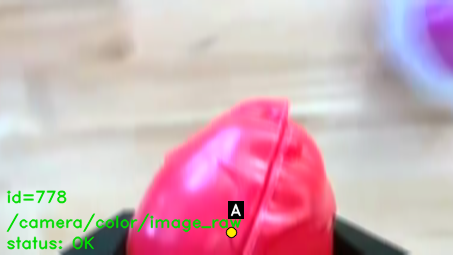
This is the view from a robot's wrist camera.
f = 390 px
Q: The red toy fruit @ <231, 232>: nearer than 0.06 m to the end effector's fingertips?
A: yes
